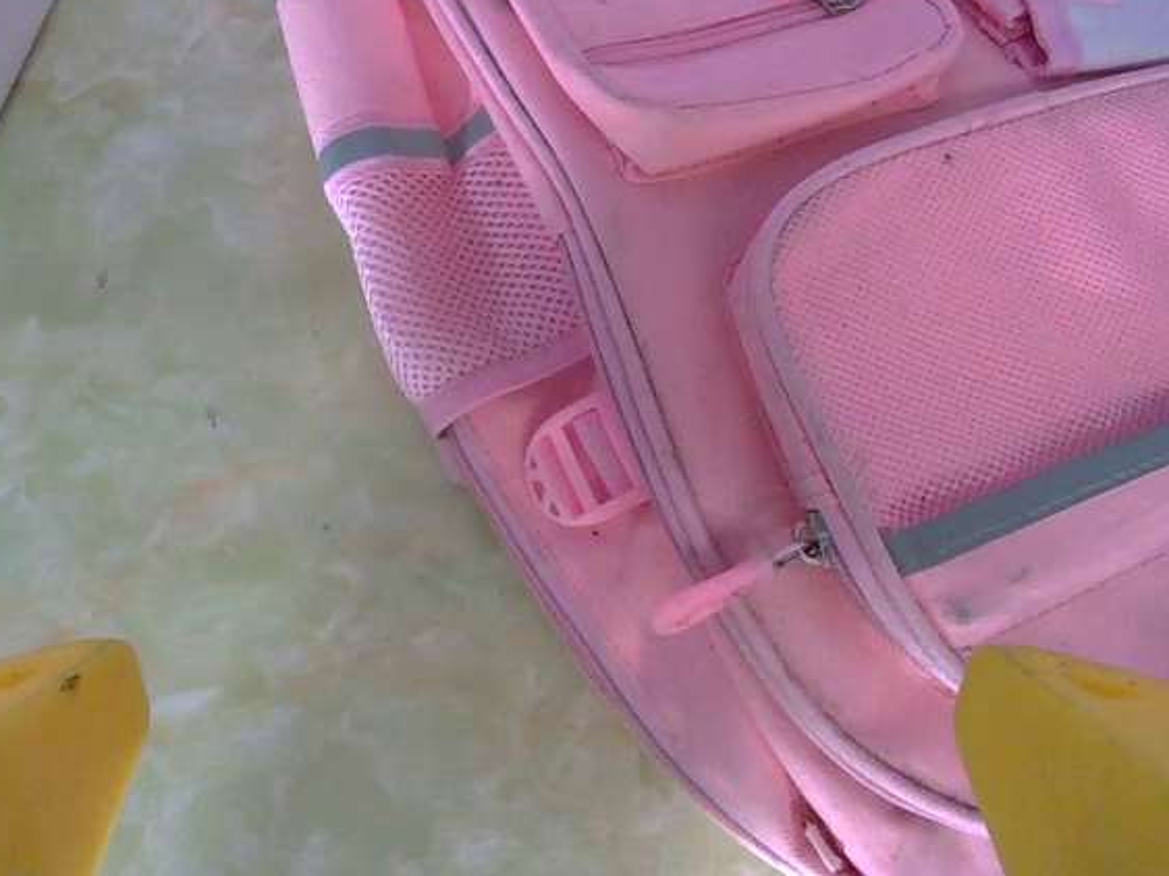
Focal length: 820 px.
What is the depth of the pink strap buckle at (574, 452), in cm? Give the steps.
True size ≈ 3.3 cm
Edges: (558, 414), (602, 519)
Size in the image = √((602 - 558)² + (519 - 414)²) = 114 px
Depth = focal length · true size / size in the image = 820 · 3.3 / 114 = 23.7 cm
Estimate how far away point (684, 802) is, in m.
0.27
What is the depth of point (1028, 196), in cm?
21.1
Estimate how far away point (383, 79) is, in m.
0.26
